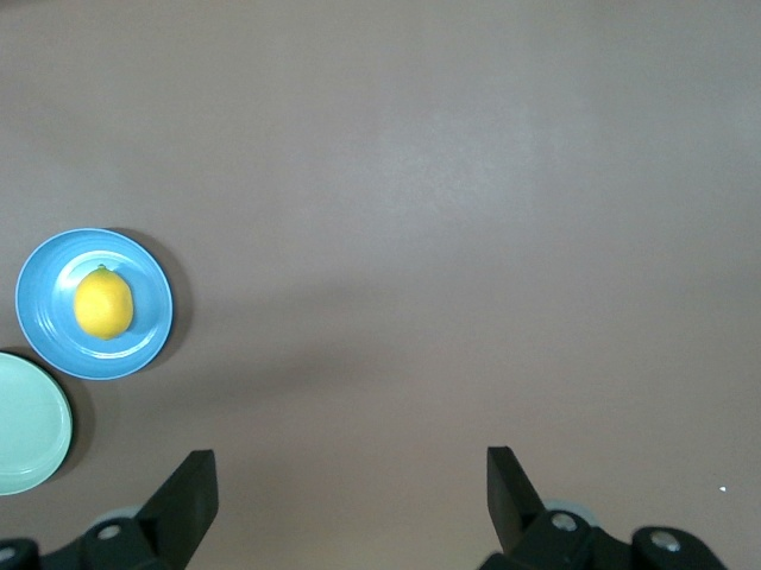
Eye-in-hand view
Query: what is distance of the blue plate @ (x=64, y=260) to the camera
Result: 0.589 m
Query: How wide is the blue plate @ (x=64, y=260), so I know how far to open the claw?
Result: 0.196 m
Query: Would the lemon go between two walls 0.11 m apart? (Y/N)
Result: Y
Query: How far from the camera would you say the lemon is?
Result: 0.550 m
